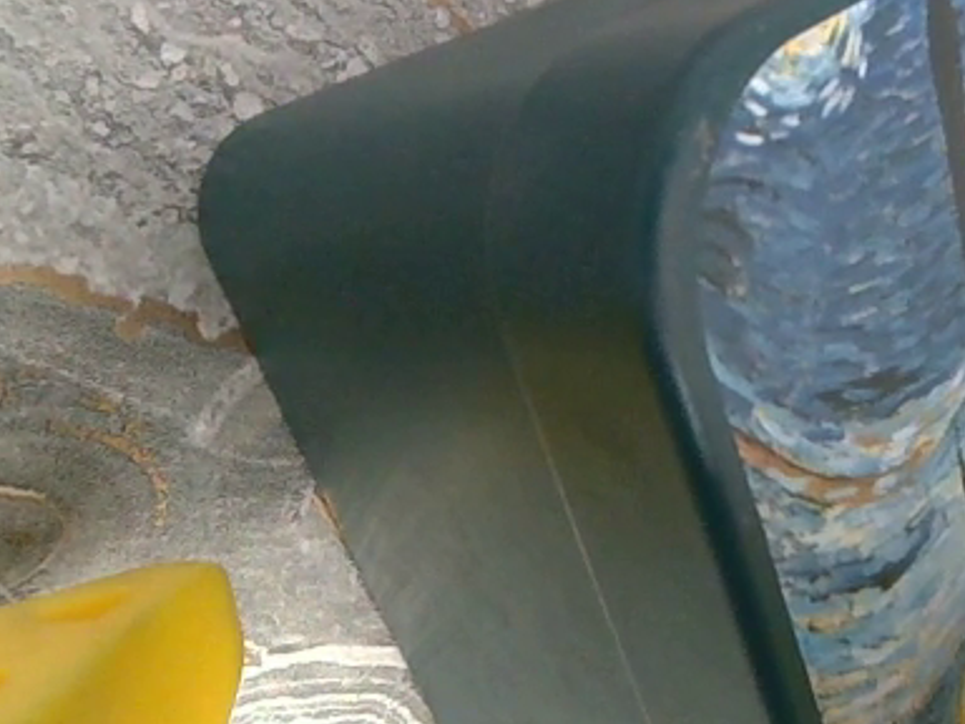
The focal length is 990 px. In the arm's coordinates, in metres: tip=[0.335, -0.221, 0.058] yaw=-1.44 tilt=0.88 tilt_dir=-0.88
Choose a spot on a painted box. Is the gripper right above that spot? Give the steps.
Painted box: pixel (446, 373)
Where the gripper would land: (633, 612)
Error right in the picture ~ -0.022 m
Error up in the picture ~ 0.025 m
Picture right, in the arm's axes = (cos(yaw), sin(yaw)) = (cos(-1.44), sin(-1.44)) = (0.130, -0.991)
Picture up, in the arm's axes = (-sin(yaw), cos(yaw)) = (0.991, 0.130)
Move = error right * picture right + error up * picture up = -0.022 * (0.130, -0.991) + 0.025 * (0.991, 0.130) = (0.022, 0.025) m
Target = tip + move = (0.335, -0.221) + (0.022, 0.025) = (0.357, -0.196) m
Length of the move = sqrt(0.022**2 + 0.025**2) = 0.033 m
Lined up (within 0.02 m)? 0.033 >= 0.02, so no
